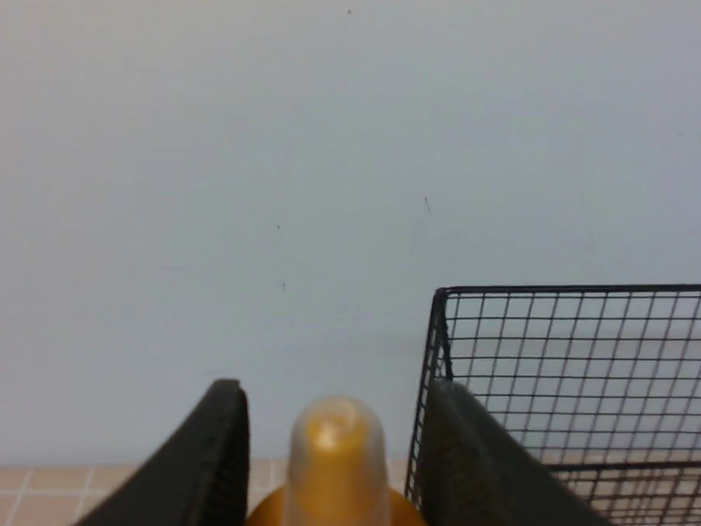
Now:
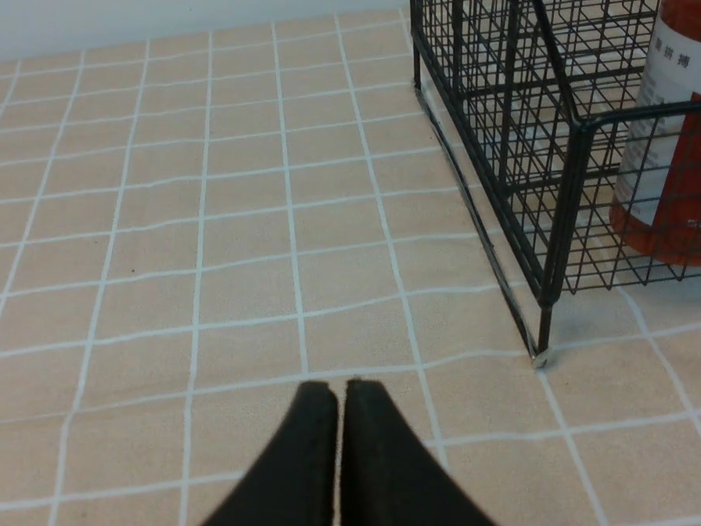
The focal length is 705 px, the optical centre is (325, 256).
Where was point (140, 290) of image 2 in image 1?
out of view
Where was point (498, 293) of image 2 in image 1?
out of view
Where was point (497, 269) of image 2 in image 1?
out of view
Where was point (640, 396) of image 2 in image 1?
out of view
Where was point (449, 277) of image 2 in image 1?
out of view
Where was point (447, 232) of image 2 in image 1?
out of view
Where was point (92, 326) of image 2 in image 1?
out of view
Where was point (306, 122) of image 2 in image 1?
out of view
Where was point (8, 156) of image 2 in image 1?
out of view
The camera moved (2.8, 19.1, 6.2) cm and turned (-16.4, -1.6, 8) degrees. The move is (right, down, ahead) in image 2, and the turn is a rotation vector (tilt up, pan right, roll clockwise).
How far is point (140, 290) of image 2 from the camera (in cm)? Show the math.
Same point in image 1: out of view, so can't triangulate
Depth ≈ 35.7 cm
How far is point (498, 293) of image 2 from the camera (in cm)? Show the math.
Same point in image 1: out of view, so can't triangulate
Depth ≈ 33.5 cm
